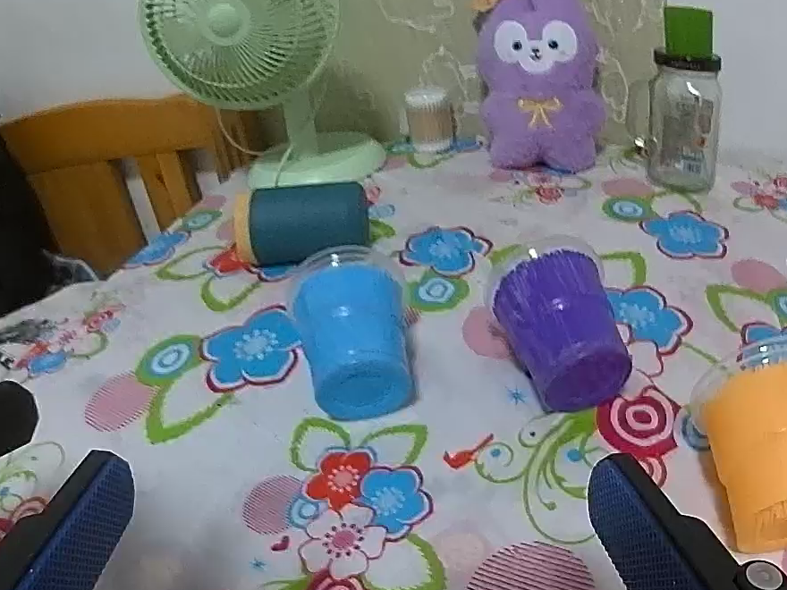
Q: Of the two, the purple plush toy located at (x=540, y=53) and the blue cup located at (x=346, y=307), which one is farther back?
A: the purple plush toy
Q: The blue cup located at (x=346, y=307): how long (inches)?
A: 4.1 in
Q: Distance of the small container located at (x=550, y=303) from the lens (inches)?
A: 11.0 in
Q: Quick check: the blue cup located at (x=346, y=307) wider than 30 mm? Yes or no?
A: yes
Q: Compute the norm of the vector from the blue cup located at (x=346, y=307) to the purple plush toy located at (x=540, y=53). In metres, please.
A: 0.395 m
